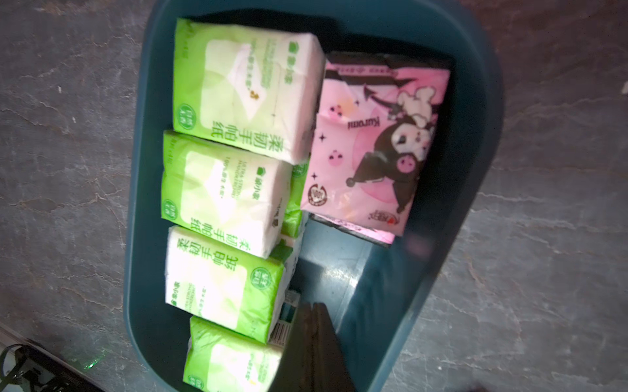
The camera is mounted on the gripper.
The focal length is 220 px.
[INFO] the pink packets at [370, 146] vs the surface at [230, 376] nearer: the pink packets at [370, 146]
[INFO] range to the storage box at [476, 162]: 0.084 meters
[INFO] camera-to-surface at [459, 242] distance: 0.152 meters
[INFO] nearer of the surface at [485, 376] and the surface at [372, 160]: the surface at [372, 160]
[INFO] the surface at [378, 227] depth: 0.104 meters
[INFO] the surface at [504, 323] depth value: 0.154 meters
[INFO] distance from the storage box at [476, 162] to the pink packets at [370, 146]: 0.040 meters
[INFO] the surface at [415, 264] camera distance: 0.107 meters
